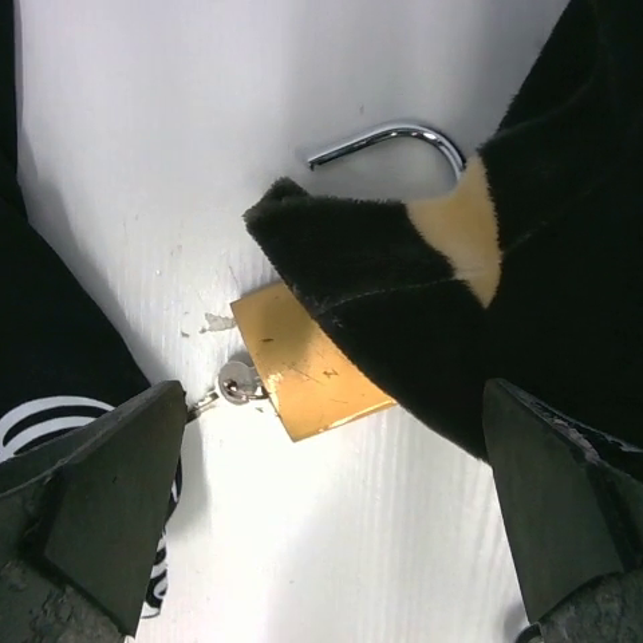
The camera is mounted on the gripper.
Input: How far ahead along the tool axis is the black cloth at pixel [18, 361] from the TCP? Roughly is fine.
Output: Close to 4 cm.
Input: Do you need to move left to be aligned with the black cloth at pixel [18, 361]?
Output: yes
